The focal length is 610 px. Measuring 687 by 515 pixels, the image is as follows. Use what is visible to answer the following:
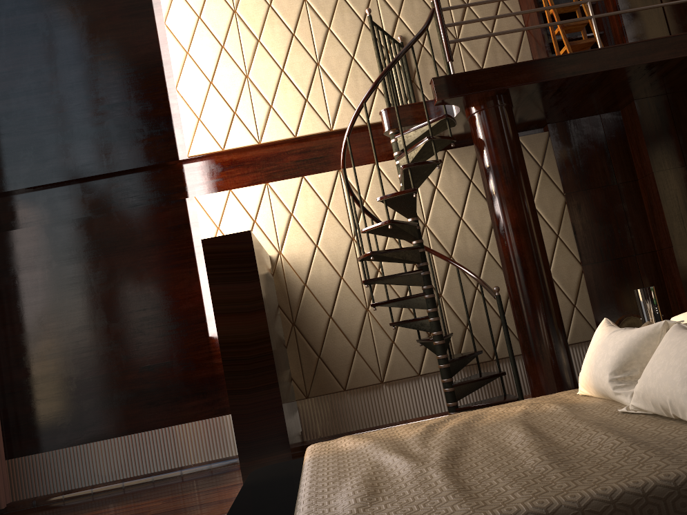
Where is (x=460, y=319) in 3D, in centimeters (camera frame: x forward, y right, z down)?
(493, 95, 50)

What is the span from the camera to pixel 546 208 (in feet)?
16.6

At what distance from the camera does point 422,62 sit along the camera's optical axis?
17.0ft

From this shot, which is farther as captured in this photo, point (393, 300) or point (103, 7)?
point (103, 7)

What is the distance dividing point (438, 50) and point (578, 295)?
2.35m

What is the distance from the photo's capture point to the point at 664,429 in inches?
69.6

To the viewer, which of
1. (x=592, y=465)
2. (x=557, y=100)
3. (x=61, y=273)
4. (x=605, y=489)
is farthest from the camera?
(x=61, y=273)

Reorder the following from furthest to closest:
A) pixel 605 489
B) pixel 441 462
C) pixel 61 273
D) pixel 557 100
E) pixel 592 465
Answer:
1. pixel 61 273
2. pixel 557 100
3. pixel 441 462
4. pixel 592 465
5. pixel 605 489

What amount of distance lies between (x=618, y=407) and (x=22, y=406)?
440 centimetres

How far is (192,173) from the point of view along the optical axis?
5.11 m

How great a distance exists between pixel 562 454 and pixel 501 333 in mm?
3268

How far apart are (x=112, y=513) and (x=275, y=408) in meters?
1.31

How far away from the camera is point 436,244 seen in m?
4.99

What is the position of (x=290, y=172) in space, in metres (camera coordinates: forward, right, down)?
(5.14, -0.45, -0.71)

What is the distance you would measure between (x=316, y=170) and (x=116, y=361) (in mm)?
2228

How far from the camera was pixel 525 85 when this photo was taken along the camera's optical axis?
4.10 meters

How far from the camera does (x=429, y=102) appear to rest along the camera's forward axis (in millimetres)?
4487

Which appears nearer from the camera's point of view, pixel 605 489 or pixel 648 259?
pixel 605 489

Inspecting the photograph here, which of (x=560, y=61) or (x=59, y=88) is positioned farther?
(x=59, y=88)

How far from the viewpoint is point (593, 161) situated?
511cm

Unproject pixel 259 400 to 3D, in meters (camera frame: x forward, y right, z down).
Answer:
(3.61, -0.50, 0.84)

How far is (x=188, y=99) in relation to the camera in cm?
508

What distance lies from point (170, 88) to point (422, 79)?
2.11 m
